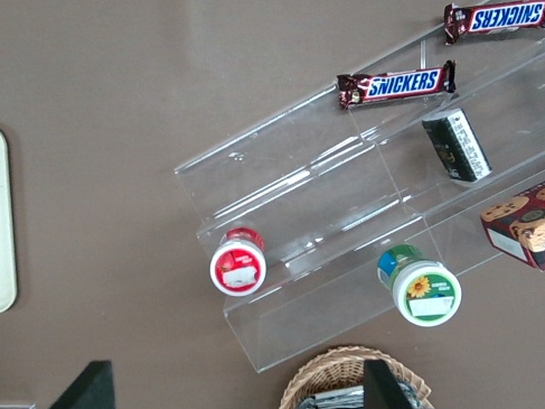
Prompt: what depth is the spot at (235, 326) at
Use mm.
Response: Approximately 500 mm.

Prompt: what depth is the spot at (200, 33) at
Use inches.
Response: Its depth is about 21 in.

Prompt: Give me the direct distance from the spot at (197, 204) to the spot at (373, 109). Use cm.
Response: Just about 25 cm.

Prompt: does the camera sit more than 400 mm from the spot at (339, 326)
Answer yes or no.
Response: yes

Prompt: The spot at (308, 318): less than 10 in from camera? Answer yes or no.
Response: no

